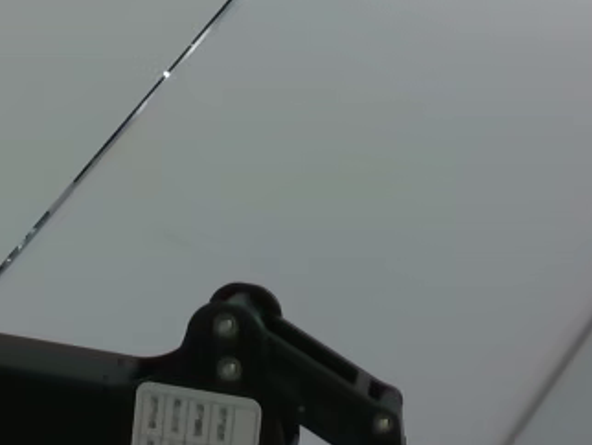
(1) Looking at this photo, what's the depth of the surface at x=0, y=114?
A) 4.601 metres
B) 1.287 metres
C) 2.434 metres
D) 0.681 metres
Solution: D
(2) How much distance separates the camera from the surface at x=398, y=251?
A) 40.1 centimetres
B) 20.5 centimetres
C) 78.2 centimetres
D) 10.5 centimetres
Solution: C
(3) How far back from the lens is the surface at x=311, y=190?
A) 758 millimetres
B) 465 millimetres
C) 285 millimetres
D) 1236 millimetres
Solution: A
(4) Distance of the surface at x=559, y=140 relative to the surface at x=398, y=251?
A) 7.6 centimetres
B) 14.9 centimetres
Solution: B
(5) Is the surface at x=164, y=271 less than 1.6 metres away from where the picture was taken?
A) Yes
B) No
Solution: A
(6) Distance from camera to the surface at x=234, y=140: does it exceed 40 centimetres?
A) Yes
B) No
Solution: A
